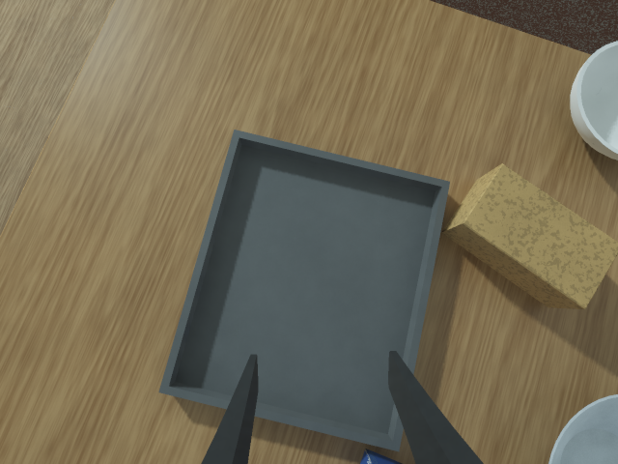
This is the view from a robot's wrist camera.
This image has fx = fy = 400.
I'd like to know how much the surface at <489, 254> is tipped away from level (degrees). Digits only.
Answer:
90
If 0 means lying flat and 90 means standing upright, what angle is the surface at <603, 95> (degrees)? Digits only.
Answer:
0
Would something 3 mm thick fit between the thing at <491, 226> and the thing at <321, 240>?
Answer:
Yes
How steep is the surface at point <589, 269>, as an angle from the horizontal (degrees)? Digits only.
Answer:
0
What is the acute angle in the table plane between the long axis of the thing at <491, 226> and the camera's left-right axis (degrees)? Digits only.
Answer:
36
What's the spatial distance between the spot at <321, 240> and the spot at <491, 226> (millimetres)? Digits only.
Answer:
115
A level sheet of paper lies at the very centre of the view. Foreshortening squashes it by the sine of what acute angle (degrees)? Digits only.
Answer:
81
